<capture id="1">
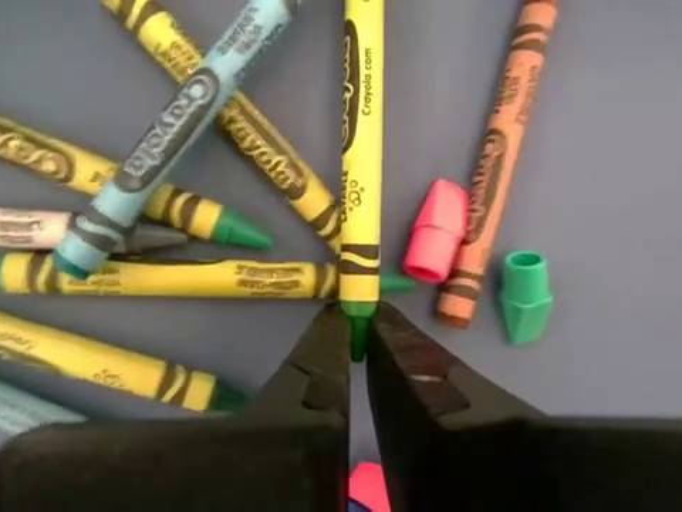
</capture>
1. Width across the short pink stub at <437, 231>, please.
1.2 cm.
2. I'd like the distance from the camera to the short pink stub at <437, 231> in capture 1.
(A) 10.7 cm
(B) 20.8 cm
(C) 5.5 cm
A
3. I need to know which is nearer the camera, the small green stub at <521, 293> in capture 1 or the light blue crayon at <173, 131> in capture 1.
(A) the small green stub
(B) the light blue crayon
B
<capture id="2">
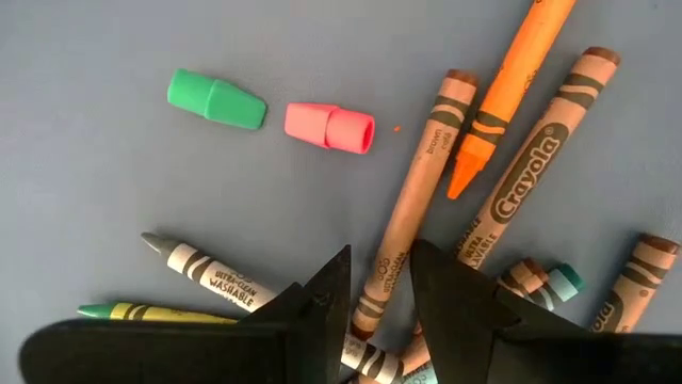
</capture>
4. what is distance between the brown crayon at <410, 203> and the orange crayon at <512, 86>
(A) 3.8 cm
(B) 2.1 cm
A
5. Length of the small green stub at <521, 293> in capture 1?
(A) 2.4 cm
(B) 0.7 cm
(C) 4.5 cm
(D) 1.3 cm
A
